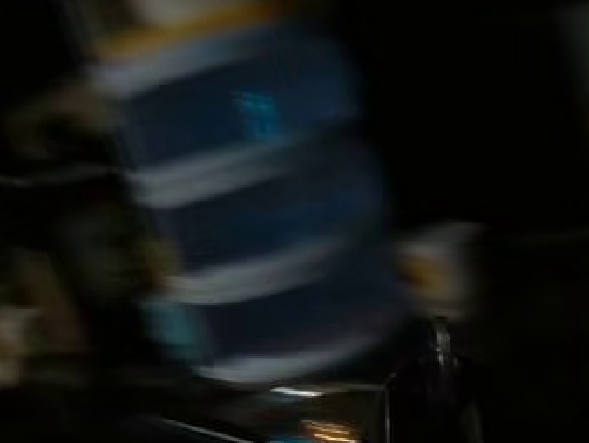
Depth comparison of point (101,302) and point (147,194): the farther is point (101,302).
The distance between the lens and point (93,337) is 904 mm.
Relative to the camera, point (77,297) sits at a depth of 901 mm.
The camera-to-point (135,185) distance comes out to 684 mm.
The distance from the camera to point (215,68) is 649 mm.
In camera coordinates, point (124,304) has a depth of 897 mm.
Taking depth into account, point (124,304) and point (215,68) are 373 mm apart.
